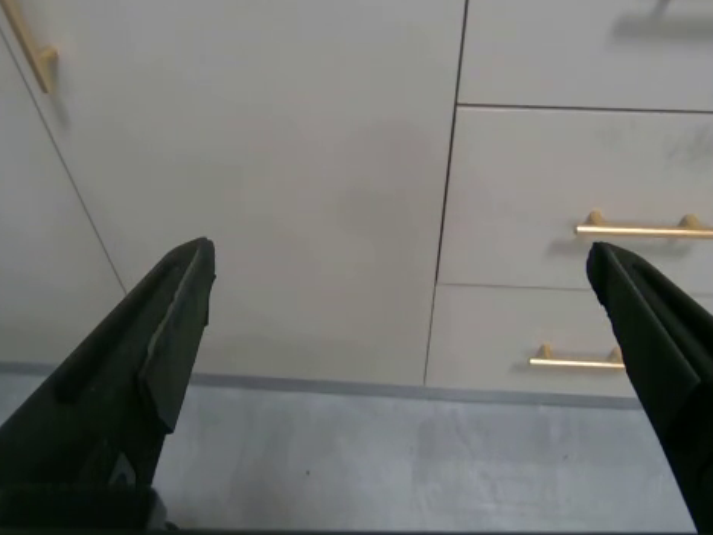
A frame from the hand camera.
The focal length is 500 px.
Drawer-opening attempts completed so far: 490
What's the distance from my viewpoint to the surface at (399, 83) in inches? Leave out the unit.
15.6
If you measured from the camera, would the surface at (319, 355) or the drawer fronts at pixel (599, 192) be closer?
drawer fronts at pixel (599, 192)
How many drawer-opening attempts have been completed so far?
490 attempts
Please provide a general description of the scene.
The scene shows pale, flat-fronted cabinetry with slim gold-coloured bar handles, standing above a smooth grey floor. Larger panels occupy the left and centre, while drawers are stacked on the right. Two dark gripper fingers extend into view from the left and right edges.
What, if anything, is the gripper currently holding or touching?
The gripper does not appear to be holding or touching anything.
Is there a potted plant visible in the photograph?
No, there is not.
